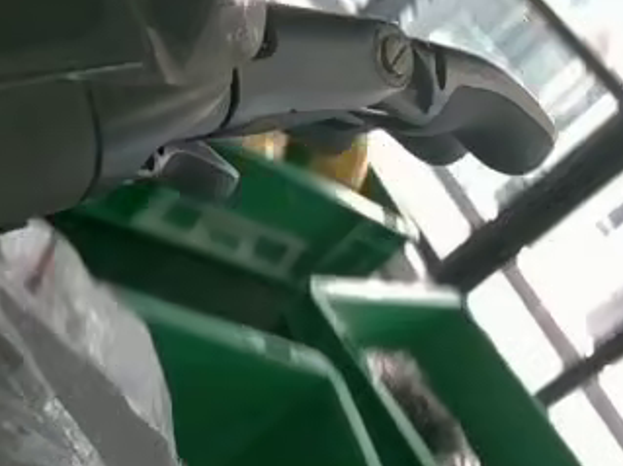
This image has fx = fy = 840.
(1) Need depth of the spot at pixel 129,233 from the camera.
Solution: 68.8 cm
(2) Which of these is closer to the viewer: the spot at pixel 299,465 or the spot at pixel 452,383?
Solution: The spot at pixel 299,465
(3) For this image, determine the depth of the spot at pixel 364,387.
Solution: 53.3 cm
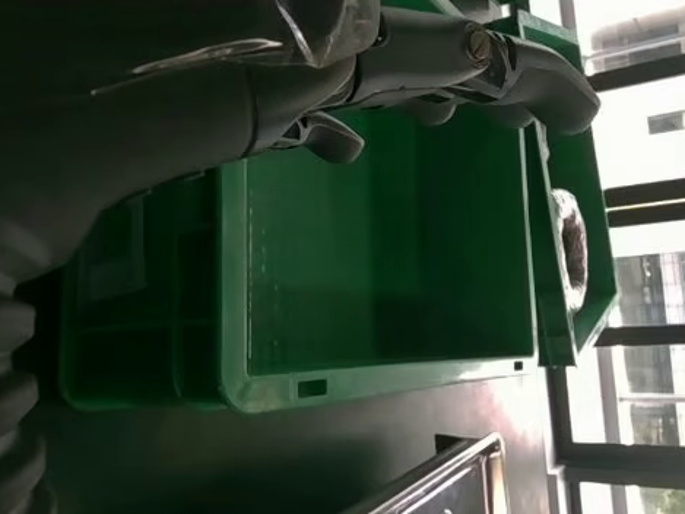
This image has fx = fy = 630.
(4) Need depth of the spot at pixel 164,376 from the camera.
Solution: 26.3 cm
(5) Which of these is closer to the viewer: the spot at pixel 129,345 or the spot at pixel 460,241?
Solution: The spot at pixel 129,345
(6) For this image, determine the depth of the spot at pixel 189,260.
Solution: 26.3 cm
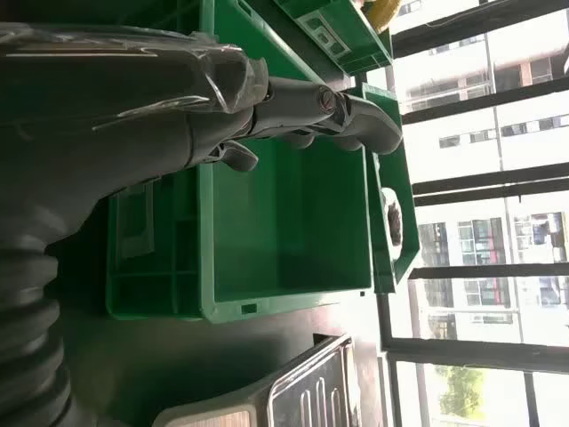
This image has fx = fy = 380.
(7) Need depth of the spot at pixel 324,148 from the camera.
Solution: 64.1 cm
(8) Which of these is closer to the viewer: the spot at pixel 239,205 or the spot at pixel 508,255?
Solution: The spot at pixel 239,205
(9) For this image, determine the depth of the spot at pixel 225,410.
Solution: 33.4 cm
